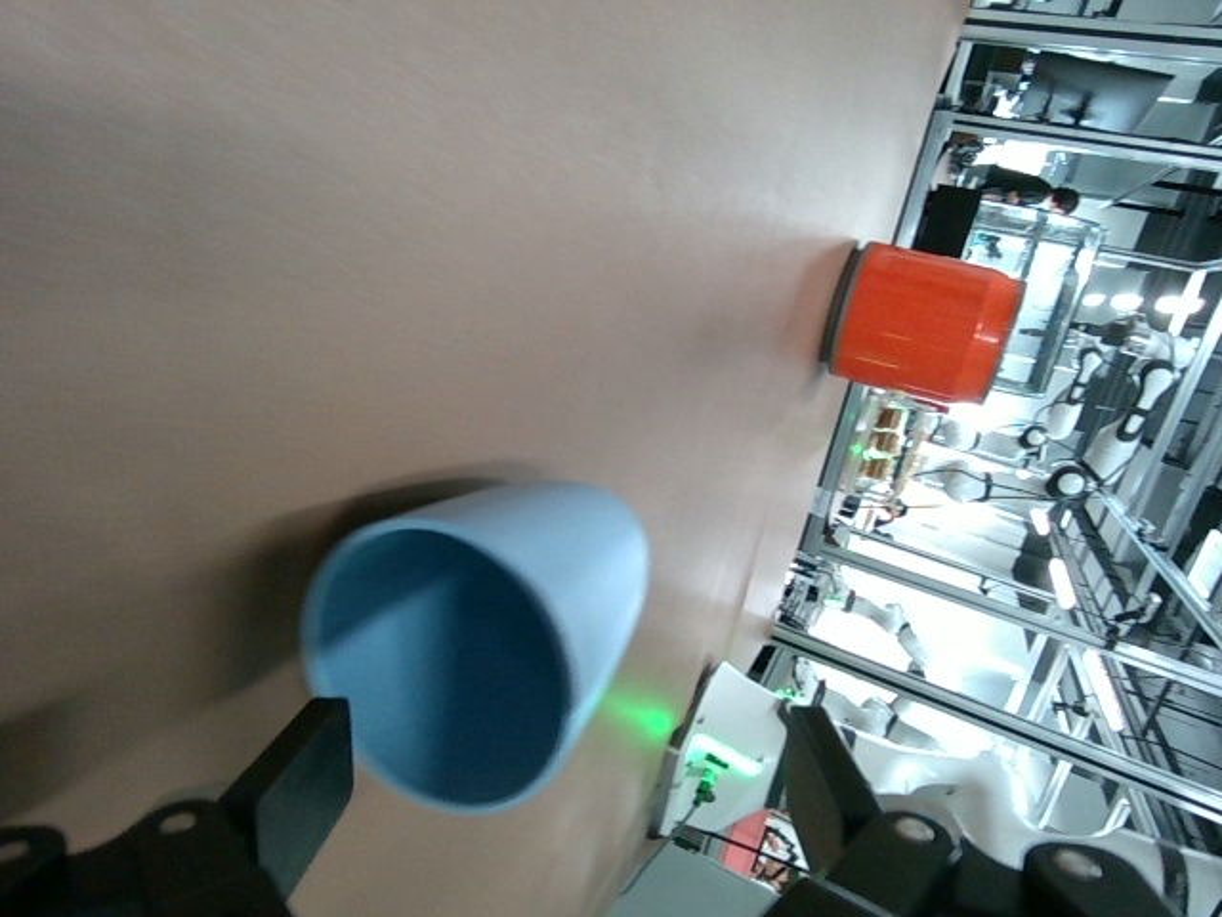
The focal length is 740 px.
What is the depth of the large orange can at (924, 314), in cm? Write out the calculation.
Actual span ≈ 17.3 cm
Edge pixels: (905, 392), (939, 256)
Apparent span = √((939 − 905)² + (392 − 256)²) = 140 px
Depth = focal length × actual span / apparent span = 740 × 17.3 / 140 = 91.4 cm
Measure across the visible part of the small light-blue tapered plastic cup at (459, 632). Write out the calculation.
Actual span ≈ 9.5 cm
Edge pixels: (386, 781), (534, 484)
Apparent span = √((534 − 386)² + (781 − 484)²) = 332 px
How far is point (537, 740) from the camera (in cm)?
21.5
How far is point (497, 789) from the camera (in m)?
0.198
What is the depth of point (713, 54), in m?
0.331
